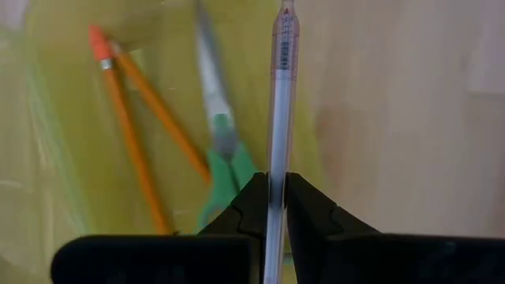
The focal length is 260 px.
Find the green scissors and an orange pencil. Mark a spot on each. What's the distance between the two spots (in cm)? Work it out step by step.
Green scissors: pixel (232, 166), depth ≈ 16.3 cm
Orange pencil: pixel (153, 99), depth ≈ 16.8 cm
Offset in the image plane ≈ 6.8 cm
Depth offset = 16.8 − 16.3 = 0.5 cm
Total distance = √(offset in the image plane² + depth offset²) = √(6.8² + 0.5²) = 6.8 cm
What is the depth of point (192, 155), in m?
0.17
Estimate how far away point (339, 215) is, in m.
0.07
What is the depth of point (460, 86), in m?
0.16
